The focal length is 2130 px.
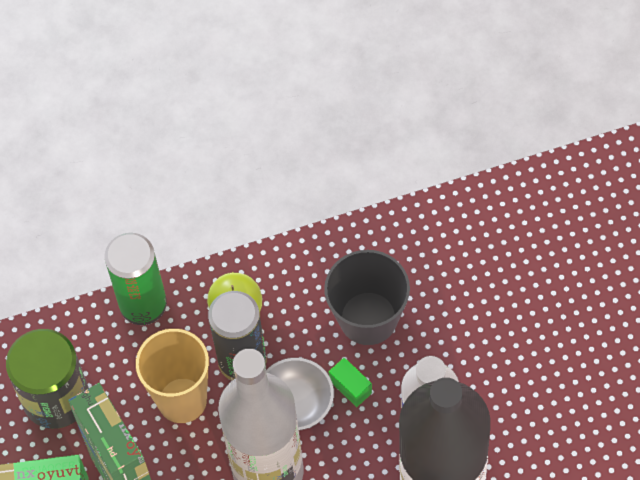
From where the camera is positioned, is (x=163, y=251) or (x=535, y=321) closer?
(x=535, y=321)

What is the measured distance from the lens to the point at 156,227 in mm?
3314

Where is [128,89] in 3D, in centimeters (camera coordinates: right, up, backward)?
(-30.8, 24.2, -342.3)

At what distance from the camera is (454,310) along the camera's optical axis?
7.695 feet

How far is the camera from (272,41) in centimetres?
345.2

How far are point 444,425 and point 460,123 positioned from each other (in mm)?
1430

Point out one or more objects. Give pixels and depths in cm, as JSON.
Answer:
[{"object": "bottle", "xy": [260, 423], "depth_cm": 207.1}, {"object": "block", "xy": [350, 382], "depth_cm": 228.1}]

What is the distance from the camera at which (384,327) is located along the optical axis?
7.445 feet

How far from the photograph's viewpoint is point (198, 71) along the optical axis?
3.433 meters

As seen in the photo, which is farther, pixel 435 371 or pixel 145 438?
pixel 145 438

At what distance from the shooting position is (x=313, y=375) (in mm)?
2305

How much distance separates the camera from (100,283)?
327.6 centimetres

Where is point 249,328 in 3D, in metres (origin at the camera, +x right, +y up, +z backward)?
(-0.073, -0.092, -2.202)

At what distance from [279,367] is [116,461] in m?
0.271

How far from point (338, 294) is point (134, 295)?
223 millimetres

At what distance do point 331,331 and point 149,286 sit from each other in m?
0.213

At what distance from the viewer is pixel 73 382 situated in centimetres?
223.0

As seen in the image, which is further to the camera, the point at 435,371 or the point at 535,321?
the point at 535,321
